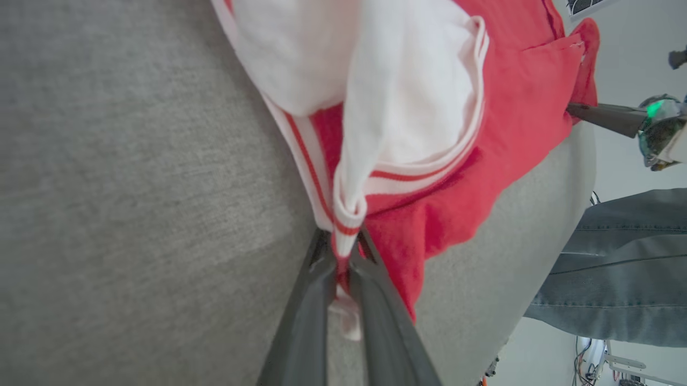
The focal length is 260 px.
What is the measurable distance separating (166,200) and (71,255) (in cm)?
3.0

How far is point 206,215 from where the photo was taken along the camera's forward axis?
0.307 ft

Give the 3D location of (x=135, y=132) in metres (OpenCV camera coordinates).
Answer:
(-0.069, -0.017, 0.086)

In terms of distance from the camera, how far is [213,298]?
0.09m

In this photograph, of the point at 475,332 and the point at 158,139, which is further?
the point at 475,332

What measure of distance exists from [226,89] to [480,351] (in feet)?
0.74

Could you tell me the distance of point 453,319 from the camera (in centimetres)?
16.6

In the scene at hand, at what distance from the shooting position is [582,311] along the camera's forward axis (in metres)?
0.57

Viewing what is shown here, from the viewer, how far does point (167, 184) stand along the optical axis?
0.09 m

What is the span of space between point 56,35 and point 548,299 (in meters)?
0.86

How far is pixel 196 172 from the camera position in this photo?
0.306 feet

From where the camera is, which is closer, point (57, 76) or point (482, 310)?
point (57, 76)

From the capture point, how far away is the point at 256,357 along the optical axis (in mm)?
98

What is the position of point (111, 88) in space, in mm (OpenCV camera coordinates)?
(-76, -32, 84)

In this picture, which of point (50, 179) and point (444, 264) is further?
point (444, 264)

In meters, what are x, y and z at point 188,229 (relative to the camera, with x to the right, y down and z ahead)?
(-0.053, 0.015, 0.091)

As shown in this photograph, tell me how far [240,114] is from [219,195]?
0.106ft

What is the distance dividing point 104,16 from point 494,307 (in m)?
0.27

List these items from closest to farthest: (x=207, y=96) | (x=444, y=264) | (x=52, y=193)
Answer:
(x=52, y=193), (x=207, y=96), (x=444, y=264)

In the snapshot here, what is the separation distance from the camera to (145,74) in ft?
0.29

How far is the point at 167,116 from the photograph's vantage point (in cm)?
9.1

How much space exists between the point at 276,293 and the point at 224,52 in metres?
0.10

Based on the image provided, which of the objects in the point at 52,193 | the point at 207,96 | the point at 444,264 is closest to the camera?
the point at 52,193
